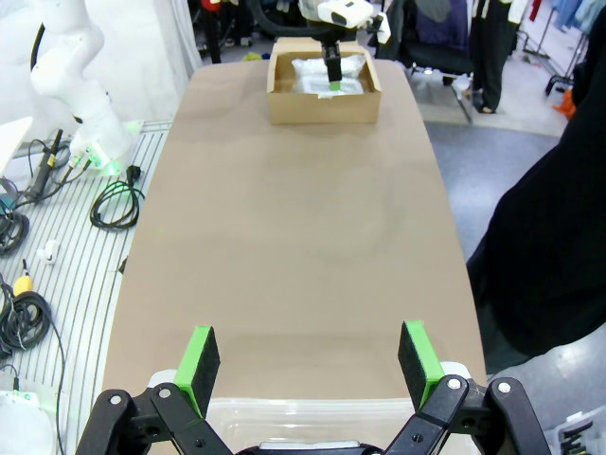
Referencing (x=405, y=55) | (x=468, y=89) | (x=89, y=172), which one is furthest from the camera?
(x=468, y=89)

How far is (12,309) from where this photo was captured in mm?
601

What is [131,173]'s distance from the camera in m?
0.83

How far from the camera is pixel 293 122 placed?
0.75 m

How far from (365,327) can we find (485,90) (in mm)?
2375

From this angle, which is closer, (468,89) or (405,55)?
(405,55)

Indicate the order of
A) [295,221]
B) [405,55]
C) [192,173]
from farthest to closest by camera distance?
[405,55] → [192,173] → [295,221]

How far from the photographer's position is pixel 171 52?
1.72m

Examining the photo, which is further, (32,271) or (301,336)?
(32,271)

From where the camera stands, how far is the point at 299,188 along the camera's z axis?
646mm

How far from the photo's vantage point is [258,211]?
2.030 ft

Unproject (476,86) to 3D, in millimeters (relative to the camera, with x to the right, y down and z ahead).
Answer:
(1287, -1095, 2185)

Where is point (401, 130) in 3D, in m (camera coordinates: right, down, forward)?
(0.221, -0.233, 0.733)

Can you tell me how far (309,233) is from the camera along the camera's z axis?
591 millimetres

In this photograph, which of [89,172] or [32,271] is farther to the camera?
[89,172]

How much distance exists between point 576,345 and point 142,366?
6.193 feet

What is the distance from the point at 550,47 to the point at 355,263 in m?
4.38

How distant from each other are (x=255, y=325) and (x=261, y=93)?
586 mm

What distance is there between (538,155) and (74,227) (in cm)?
265.1

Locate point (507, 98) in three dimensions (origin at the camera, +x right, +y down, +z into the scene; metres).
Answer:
(1.706, -1.141, 2.391)

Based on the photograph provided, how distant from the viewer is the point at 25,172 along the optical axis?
1.02m

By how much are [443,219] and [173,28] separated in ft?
6.28

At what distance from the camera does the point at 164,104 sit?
1922 mm
